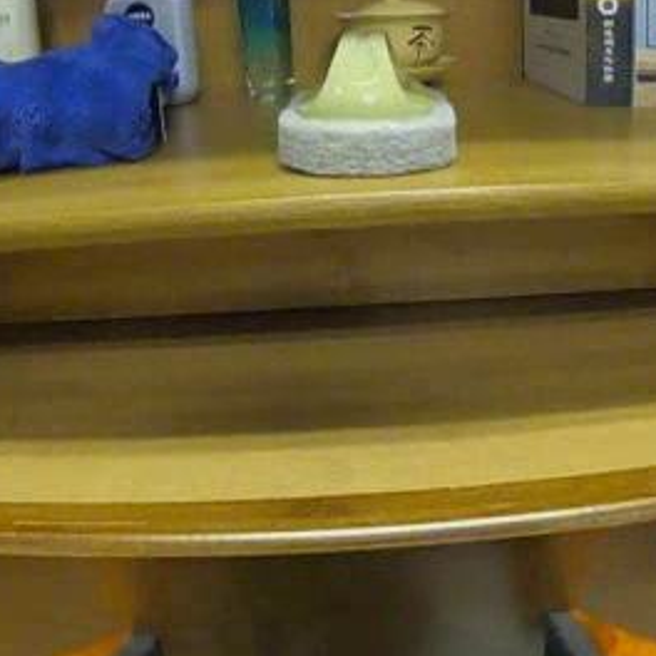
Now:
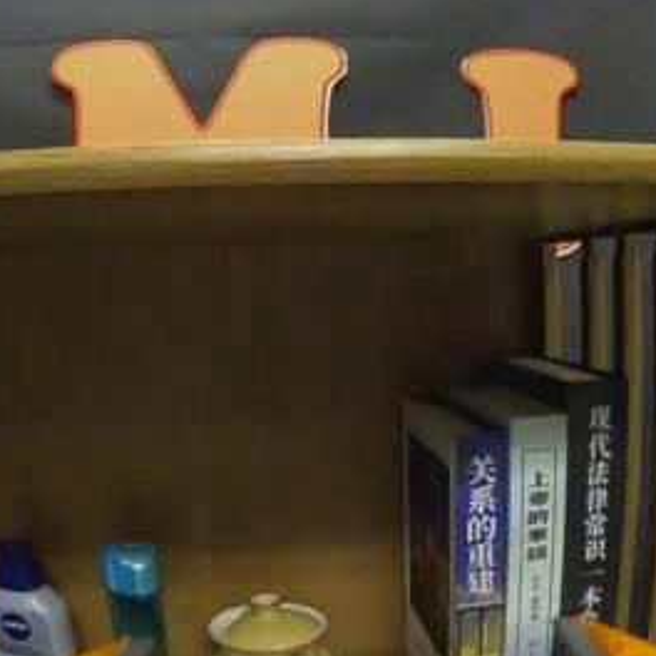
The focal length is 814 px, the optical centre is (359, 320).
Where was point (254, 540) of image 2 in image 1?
out of view
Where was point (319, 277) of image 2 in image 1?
out of view
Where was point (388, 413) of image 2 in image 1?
out of view
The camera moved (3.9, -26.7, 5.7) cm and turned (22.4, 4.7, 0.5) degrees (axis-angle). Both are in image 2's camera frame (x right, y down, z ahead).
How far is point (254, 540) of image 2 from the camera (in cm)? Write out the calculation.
Match in image 1: out of view, so can't triangulate
Estimated depth ≈ 58.7 cm
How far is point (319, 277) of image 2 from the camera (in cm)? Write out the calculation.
Match in image 1: out of view, so can't triangulate
Estimated depth ≈ 58.9 cm
